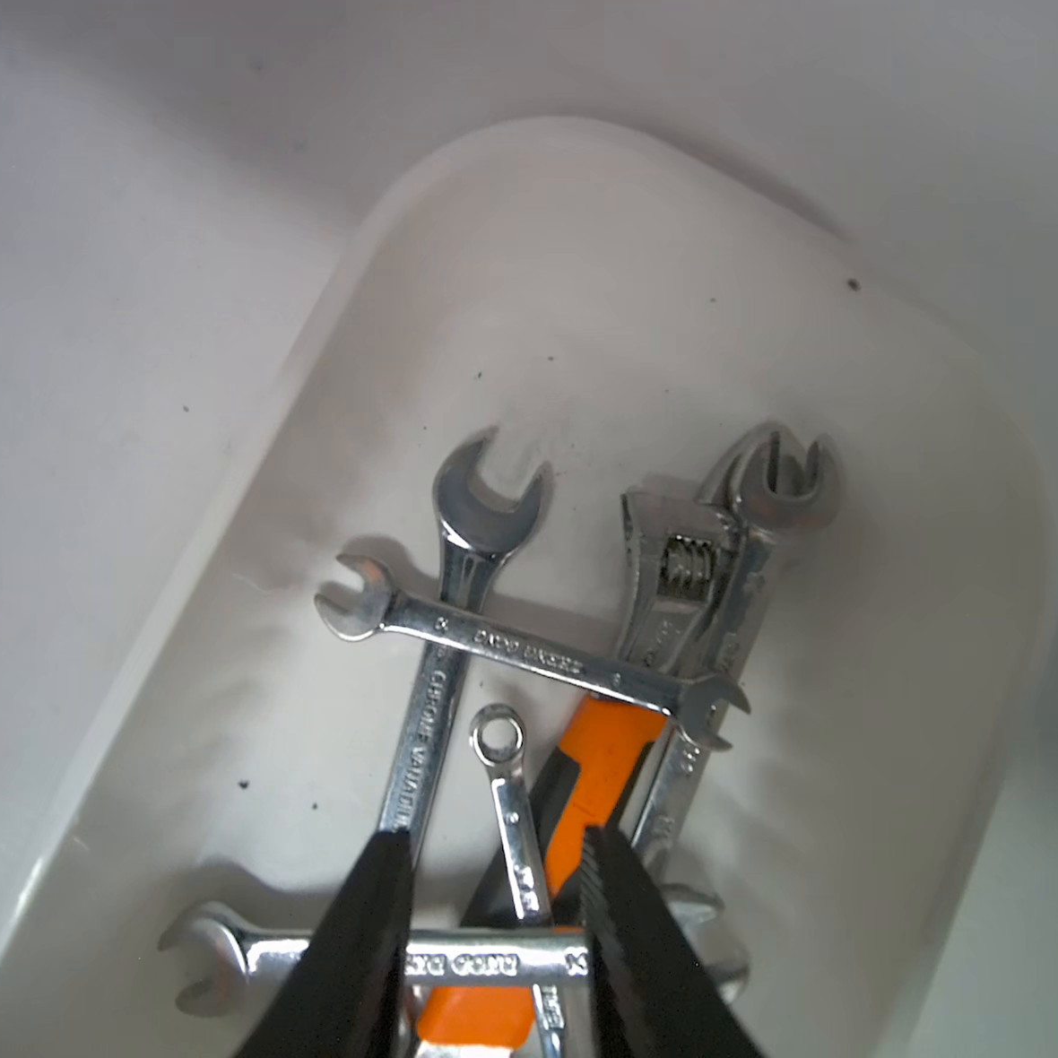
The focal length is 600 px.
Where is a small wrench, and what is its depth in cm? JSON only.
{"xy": [385, 611], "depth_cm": 16.9}
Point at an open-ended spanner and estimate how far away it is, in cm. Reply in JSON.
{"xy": [481, 529], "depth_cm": 17.6}
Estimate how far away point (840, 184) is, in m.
0.201
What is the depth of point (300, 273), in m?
0.183
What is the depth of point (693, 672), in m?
0.171
